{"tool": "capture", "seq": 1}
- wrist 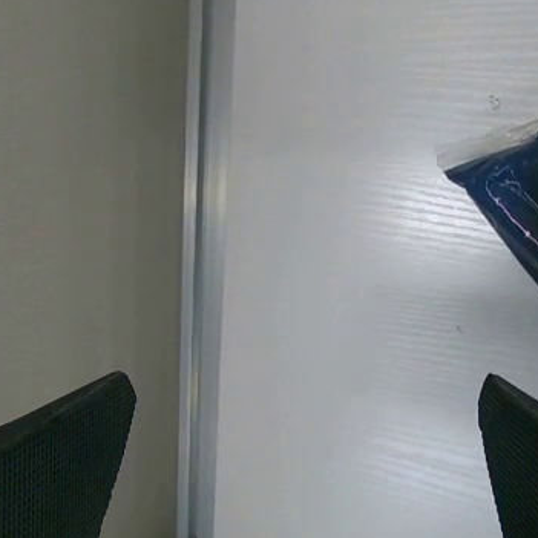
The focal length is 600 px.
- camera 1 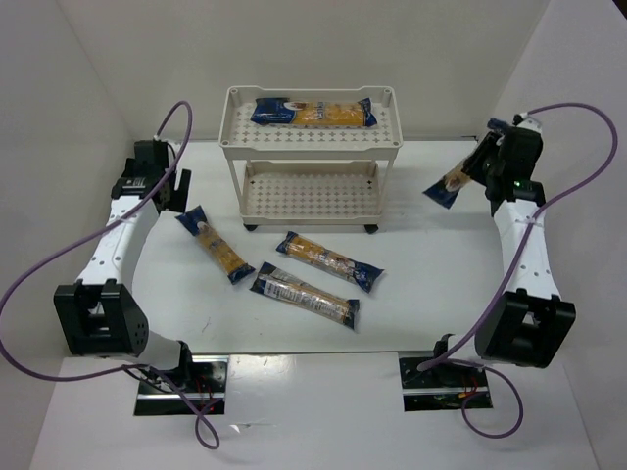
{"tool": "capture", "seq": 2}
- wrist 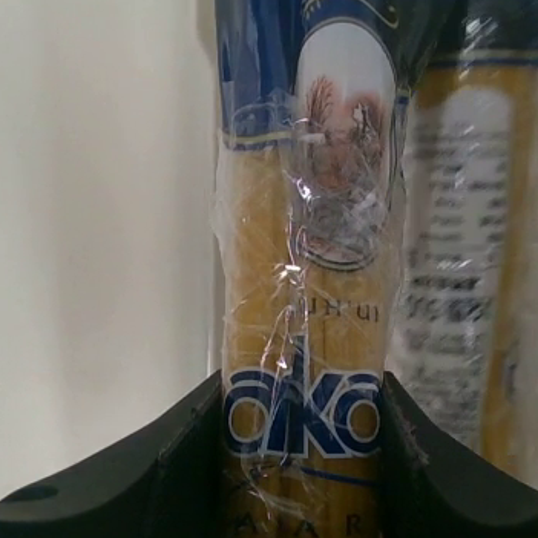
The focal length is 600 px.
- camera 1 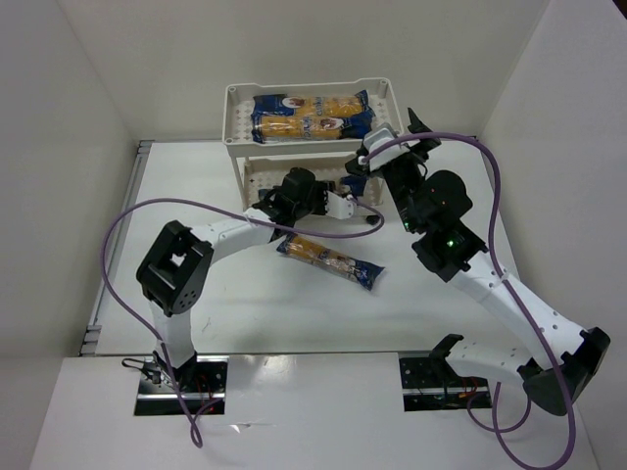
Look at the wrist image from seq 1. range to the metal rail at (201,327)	401 millimeters
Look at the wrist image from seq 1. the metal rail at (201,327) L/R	left
